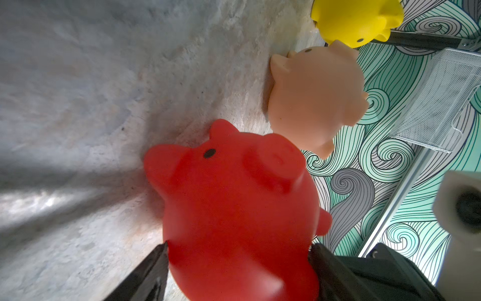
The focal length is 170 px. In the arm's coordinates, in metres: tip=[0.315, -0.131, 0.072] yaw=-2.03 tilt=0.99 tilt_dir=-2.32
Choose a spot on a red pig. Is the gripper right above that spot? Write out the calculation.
Red pig: at (244, 216)
Where the gripper would land: (162, 192)
Gap right in the picture: about 0.005 m
Gap up in the picture: about 0.027 m, ignoring height (the point only appears below the landing spot because of the viewpoint)
Picture right, in the arm's axes = (cos(yaw), sin(yaw)) = (cos(-2.03), sin(-2.03)) = (-0.443, -0.896)
Picture up, in the arm's axes = (-sin(yaw), cos(yaw)) = (0.896, -0.443)
Move = gap right * picture right + gap up * picture up = 0.005 * (-0.443, -0.896) + 0.027 * (0.896, -0.443) = (0.022, -0.016) m
Target = tip + move = (0.315, -0.131) + (0.022, -0.016) = (0.337, -0.147) m
Distance to move = sqrt(0.022^2 + (-0.016)^2) = 0.027 m
Lined up (within 0.02 m)? 0.027 >= 0.02, so no
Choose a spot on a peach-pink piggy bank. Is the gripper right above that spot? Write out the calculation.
Peach-pink piggy bank: at (318, 97)
Where the gripper would land: (162, 192)
Gap right in the picture: about 0.157 m
Gap up in the picture: about 0.026 m
Picture right, in the arm's axes = (cos(yaw), sin(yaw)) = (cos(-2.03), sin(-2.03)) = (-0.443, -0.896)
Picture up, in the arm's axes = (-sin(yaw), cos(yaw)) = (0.896, -0.443)
Move = gap right * picture right + gap up * picture up = 0.157 * (-0.443, -0.896) + 0.026 * (0.896, -0.443) = (-0.046, -0.152) m
Target = tip + move = (0.315, -0.131) + (-0.046, -0.152) = (0.269, -0.283) m
Distance to move = sqrt((-0.046)^2 + (-0.152)^2) = 0.159 m
Lined up (within 0.02 m)? 0.159 >= 0.02, so no
